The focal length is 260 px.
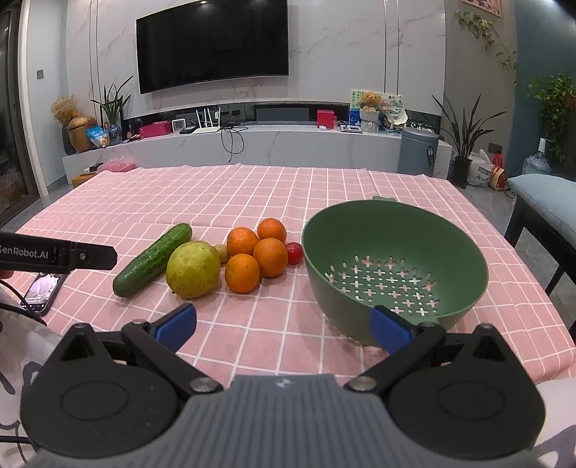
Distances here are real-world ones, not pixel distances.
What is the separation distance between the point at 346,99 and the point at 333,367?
76.47 inches

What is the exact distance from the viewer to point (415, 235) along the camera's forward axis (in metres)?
0.33

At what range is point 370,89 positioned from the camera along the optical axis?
1.68m

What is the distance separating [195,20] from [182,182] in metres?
1.68

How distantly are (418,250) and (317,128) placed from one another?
164.6cm

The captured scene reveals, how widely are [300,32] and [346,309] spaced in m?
1.99

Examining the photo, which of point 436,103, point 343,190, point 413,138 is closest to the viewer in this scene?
point 343,190

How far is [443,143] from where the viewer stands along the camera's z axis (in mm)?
1599

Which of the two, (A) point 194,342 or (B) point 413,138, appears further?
(B) point 413,138

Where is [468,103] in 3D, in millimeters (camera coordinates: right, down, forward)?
(1451, -1078, 1542)

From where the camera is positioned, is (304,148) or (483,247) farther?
(304,148)

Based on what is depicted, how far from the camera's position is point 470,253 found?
25.1 centimetres

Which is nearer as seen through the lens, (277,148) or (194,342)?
(194,342)

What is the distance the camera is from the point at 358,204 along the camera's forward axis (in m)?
0.34

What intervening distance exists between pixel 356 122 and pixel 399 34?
0.81 m

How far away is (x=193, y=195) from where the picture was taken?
606 mm

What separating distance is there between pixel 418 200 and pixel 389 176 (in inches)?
5.86

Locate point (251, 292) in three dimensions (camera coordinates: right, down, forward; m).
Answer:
(-0.042, 0.066, 0.341)

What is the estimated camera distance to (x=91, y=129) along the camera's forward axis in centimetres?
183.9

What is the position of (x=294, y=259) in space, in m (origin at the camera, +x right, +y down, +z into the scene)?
(0.014, 0.024, 0.366)

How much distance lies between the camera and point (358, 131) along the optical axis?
1.68 meters

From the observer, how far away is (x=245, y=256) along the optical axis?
1.064 feet

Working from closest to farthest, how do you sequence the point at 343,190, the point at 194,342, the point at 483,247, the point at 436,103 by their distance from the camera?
the point at 194,342 < the point at 483,247 < the point at 343,190 < the point at 436,103
